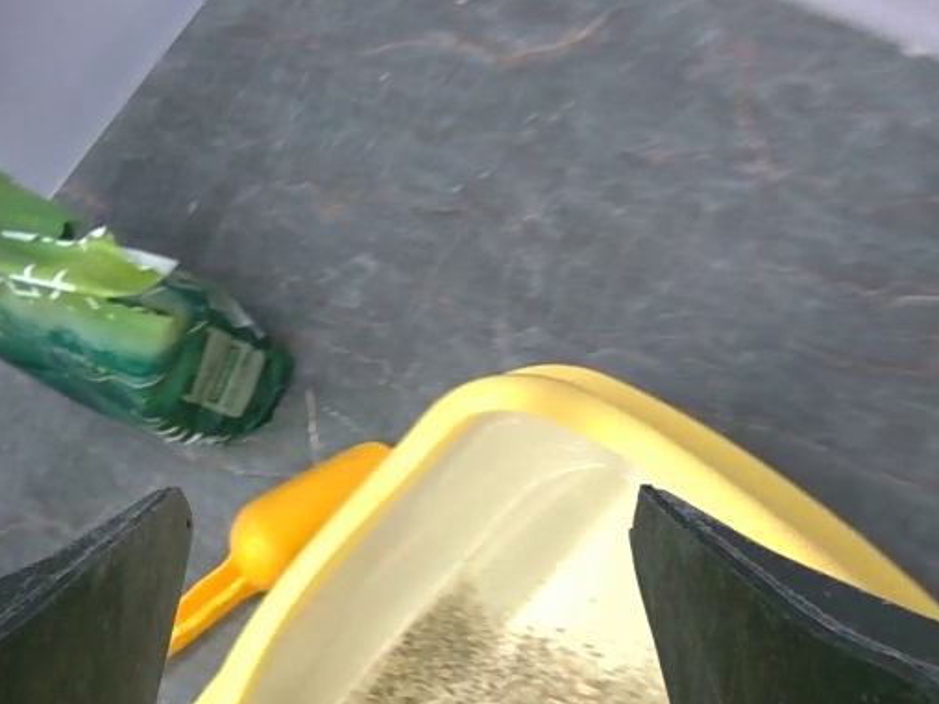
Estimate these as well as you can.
- Would the horizontal pixel coordinate of the centre be smaller than that of the green bag at 87,311?
A) yes B) no
- B
- To put the green bag at 87,311 at the image centre by sliding the object itself, should it move right or left?
A) left B) right
- B
